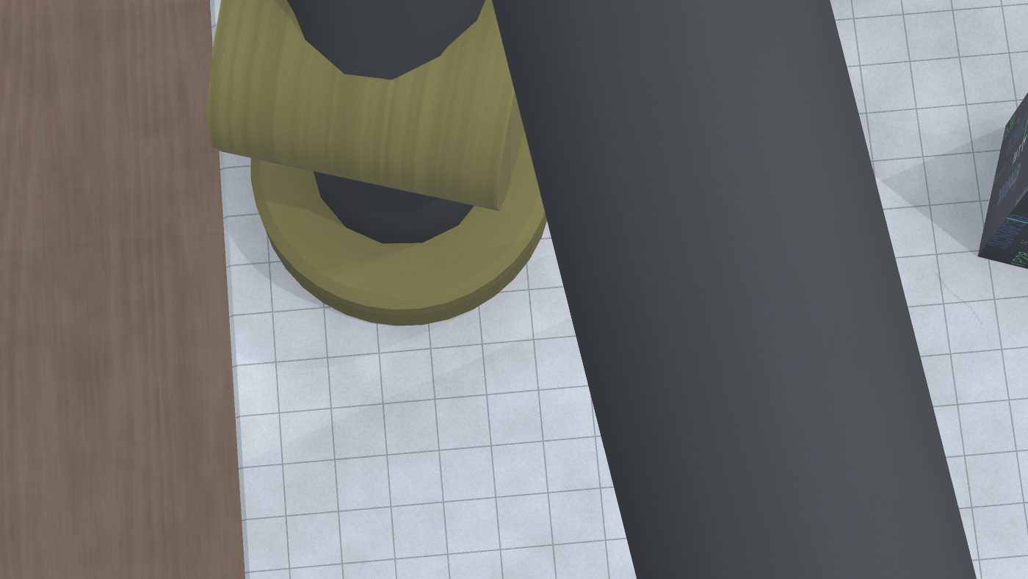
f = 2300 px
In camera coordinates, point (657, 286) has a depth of 444 millimetres.
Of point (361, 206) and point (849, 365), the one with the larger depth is point (361, 206).
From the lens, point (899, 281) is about 460 millimetres away.
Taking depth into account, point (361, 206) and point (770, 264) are 398 millimetres apart.
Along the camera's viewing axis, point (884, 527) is 442 millimetres out.
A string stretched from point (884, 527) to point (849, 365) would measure 32 millimetres.
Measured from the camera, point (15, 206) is 1829 millimetres away.
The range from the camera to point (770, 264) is 440 millimetres.
